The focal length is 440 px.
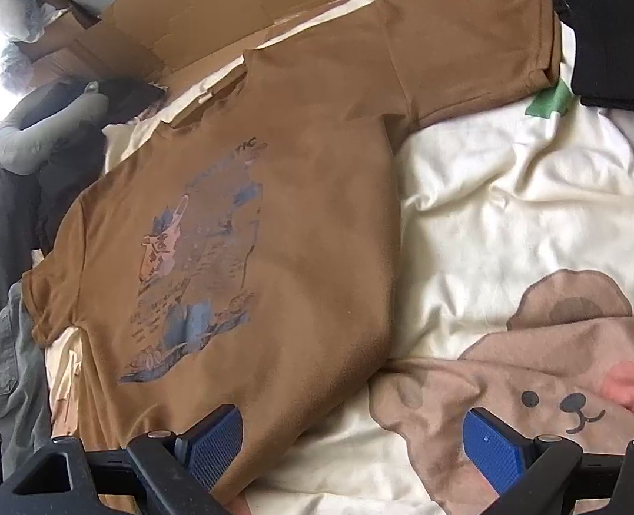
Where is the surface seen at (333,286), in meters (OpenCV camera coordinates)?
(0.012, 0.022, 0.332)

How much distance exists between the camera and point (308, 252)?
1.196 feet

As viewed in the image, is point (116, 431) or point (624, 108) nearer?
point (624, 108)

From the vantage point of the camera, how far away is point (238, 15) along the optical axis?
0.681 metres

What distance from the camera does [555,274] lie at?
0.803ft

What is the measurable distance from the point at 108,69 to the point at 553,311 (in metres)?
0.995

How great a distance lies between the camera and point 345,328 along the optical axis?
0.306m

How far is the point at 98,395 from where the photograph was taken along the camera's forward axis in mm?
483

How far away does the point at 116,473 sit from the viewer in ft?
0.251

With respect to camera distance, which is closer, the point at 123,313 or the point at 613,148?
the point at 613,148

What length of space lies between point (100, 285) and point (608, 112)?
0.642m

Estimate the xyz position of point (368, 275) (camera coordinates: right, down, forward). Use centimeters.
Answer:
(3.8, 1.3, 31.7)

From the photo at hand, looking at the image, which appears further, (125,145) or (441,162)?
(125,145)

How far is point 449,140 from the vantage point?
13.63 inches

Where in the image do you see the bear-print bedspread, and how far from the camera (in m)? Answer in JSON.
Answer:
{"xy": [540, 217], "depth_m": 0.274}

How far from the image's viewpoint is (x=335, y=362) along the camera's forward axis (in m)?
0.296

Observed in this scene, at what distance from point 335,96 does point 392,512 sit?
39.0 centimetres

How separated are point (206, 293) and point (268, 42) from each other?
41.6 centimetres
